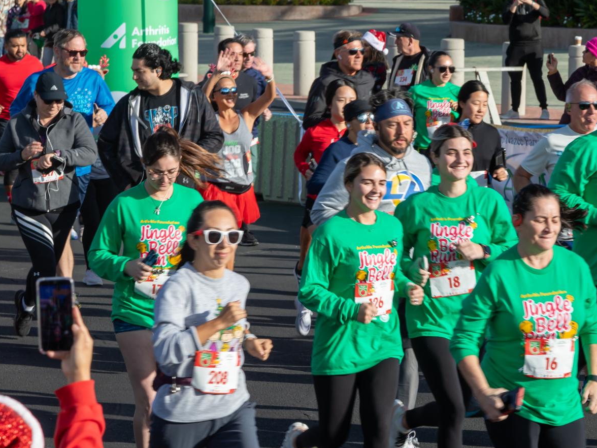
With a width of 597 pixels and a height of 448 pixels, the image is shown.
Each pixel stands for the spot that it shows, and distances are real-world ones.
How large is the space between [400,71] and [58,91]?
5.46 m

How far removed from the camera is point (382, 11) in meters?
37.3

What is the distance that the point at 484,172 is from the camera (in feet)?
31.5

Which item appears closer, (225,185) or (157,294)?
(157,294)

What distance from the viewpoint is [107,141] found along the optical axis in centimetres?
933

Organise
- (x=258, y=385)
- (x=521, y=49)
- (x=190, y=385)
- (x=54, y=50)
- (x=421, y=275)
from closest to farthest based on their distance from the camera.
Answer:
(x=190, y=385), (x=421, y=275), (x=258, y=385), (x=54, y=50), (x=521, y=49)

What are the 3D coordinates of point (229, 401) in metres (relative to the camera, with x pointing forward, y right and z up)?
(5.41, -0.26, -0.68)

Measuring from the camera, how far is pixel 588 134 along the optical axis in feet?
24.4

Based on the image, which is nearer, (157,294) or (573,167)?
(157,294)

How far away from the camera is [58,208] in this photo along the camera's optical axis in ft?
31.5

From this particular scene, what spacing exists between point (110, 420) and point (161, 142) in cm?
200

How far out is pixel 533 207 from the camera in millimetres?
5500

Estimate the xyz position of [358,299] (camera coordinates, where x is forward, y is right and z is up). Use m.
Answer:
(6.22, 0.26, -0.34)

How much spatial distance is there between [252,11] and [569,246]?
84.2 feet

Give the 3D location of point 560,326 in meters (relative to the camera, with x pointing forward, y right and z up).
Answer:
(5.42, 1.02, -0.40)

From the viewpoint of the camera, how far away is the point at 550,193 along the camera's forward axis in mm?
5610

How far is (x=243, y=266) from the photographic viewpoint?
12.5 metres

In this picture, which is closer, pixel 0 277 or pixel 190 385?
pixel 190 385

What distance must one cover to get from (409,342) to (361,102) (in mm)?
2351

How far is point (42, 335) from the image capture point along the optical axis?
4.26 metres

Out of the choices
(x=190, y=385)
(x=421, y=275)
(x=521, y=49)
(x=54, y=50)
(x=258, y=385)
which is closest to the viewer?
(x=190, y=385)

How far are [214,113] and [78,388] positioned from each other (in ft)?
20.2

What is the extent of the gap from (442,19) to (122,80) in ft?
69.1
